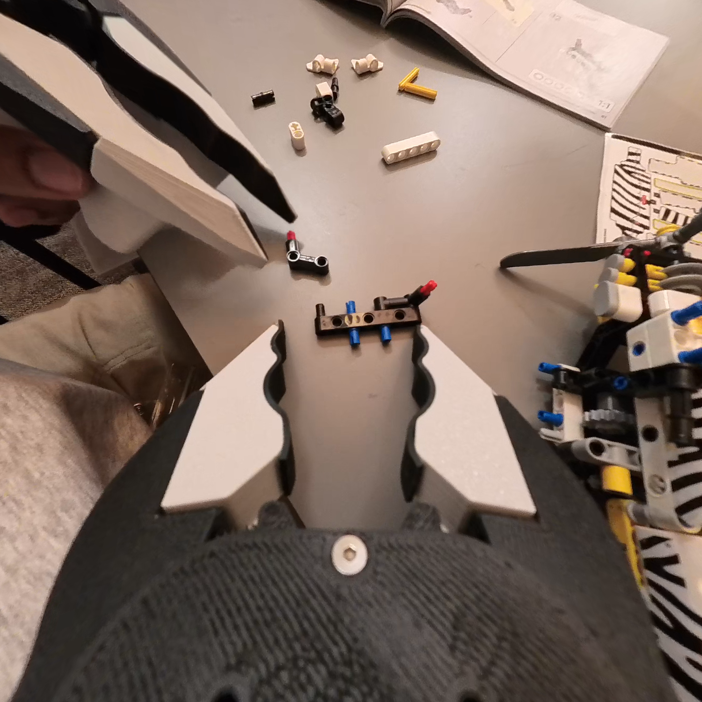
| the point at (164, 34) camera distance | 23.3 cm |
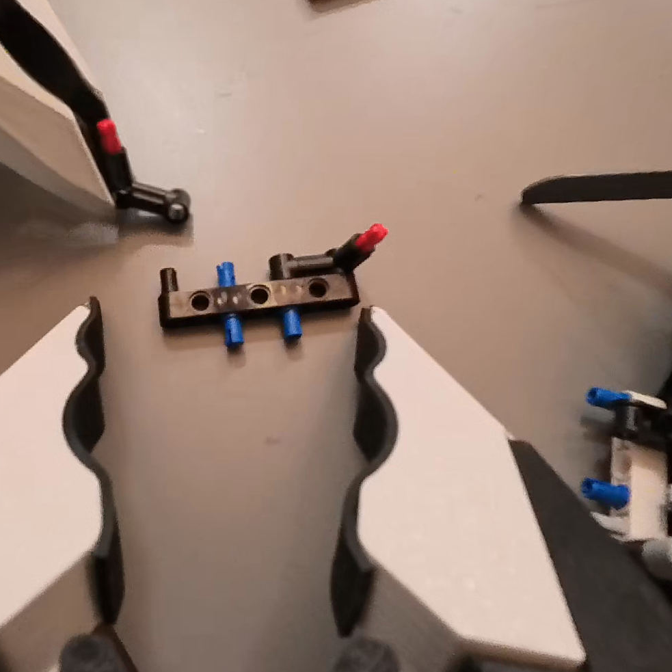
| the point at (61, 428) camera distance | 8.2 cm |
